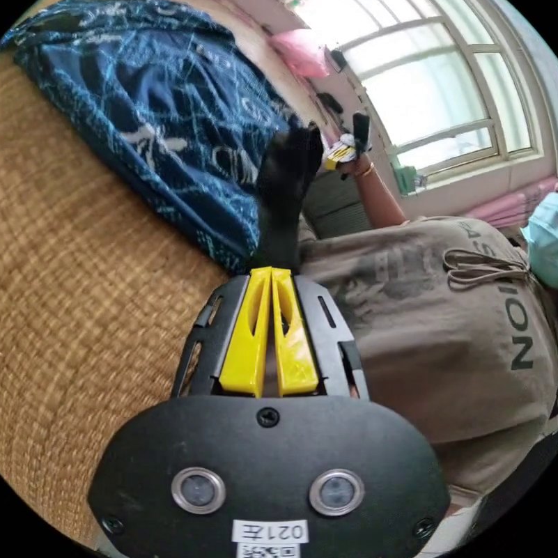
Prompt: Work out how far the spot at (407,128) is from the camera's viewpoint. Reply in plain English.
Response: The spot at (407,128) sits 62.6 inches from the camera.

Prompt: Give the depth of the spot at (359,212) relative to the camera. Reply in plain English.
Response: The distance between the lens and the spot at (359,212) is 88.2 inches.

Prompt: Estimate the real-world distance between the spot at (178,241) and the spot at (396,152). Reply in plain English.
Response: The spot at (178,241) and the spot at (396,152) are 106.0 inches apart.

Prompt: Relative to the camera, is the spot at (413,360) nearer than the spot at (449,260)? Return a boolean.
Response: true

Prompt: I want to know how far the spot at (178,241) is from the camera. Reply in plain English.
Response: The depth of the spot at (178,241) is 6.9 inches.

